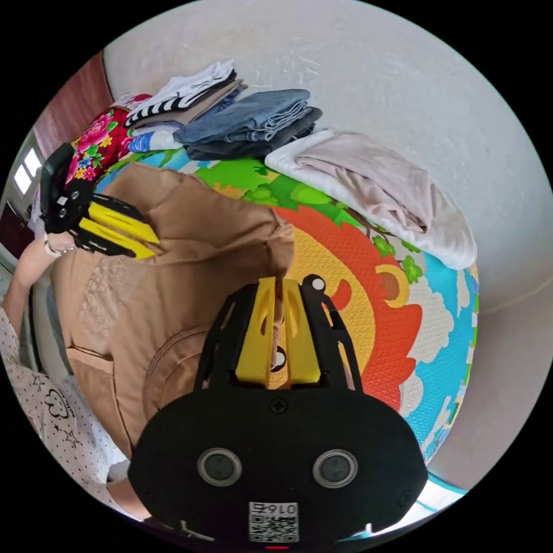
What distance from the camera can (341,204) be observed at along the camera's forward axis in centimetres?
29.2

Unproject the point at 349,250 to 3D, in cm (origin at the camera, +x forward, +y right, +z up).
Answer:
(24.8, 11.6, 5.1)

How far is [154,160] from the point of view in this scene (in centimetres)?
38.6

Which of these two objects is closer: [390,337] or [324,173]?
[390,337]

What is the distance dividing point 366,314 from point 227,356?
205 mm

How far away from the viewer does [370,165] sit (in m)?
0.24

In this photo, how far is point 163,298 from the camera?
20.9 cm

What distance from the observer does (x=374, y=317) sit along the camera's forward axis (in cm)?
20.5

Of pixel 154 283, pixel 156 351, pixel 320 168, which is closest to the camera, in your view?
pixel 156 351

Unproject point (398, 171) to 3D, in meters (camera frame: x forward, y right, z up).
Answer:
(0.251, 0.267, 0.243)

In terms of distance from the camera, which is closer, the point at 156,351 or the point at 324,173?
the point at 156,351

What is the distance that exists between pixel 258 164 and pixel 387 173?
0.29m

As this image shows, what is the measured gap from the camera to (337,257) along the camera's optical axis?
0.24m

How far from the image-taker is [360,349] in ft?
0.62

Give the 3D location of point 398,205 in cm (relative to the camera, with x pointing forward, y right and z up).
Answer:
(21.4, 20.6, 12.9)

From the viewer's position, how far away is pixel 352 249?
0.820ft

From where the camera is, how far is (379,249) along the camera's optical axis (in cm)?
25.2

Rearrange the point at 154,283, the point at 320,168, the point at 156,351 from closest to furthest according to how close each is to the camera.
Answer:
the point at 156,351, the point at 154,283, the point at 320,168

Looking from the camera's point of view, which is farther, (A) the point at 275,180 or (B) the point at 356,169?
(A) the point at 275,180

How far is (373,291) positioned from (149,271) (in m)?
0.36

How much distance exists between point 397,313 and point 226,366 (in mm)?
251

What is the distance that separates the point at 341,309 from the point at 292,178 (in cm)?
28.9

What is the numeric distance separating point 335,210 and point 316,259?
0.12 metres
